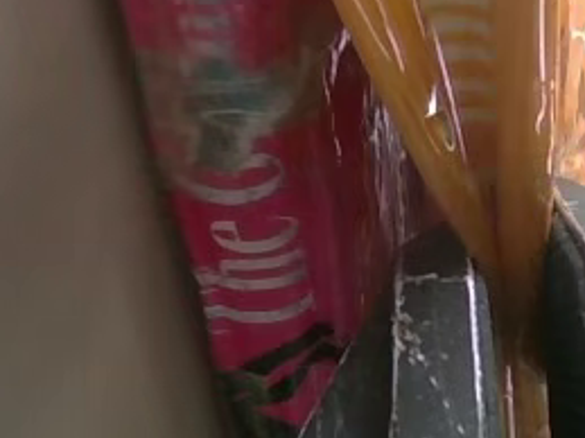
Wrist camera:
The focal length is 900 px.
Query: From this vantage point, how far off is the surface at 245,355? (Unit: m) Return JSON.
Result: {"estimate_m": 0.12}
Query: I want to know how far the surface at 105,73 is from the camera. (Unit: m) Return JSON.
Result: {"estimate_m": 0.10}
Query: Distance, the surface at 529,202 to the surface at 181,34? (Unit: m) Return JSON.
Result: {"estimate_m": 0.04}
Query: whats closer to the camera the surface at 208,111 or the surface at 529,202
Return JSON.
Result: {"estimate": "surface at 529,202"}
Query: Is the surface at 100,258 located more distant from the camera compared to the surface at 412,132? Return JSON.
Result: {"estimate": true}
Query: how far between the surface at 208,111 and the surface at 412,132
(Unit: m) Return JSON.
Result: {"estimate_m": 0.03}
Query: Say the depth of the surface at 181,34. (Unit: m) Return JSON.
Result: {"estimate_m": 0.10}
